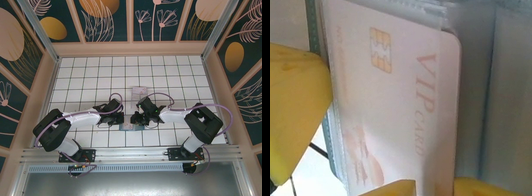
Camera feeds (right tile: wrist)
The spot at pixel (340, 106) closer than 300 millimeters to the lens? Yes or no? Yes
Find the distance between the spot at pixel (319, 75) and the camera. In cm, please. 12.1 centimeters
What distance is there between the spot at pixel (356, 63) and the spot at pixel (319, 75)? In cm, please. 2.3 centimeters
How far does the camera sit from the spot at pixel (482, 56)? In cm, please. 7.8 centimeters
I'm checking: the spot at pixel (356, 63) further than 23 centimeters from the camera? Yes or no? No
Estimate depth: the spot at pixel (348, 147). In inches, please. 5.0 inches
